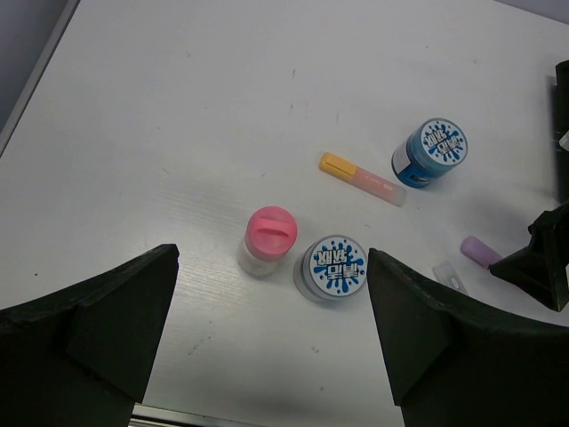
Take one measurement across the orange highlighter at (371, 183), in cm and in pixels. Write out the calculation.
Actual size ≈ 12.0 cm
Edge pixels: (321, 159), (405, 200)
Apparent size = √((405 − 321)² + (200 − 159)²) = 93 px
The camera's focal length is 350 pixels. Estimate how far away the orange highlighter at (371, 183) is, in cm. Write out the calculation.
Depth = focal length × actual size / apparent size = 350 × 12.0 / 93 = 45.2 cm
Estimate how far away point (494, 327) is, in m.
0.064
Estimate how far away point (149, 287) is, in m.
0.121
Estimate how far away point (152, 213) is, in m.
0.394
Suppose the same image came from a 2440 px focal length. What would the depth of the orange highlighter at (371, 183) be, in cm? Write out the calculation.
Depth = focal length × actual size / apparent size = 2440 × 12.0 / 93 = 314.8 cm
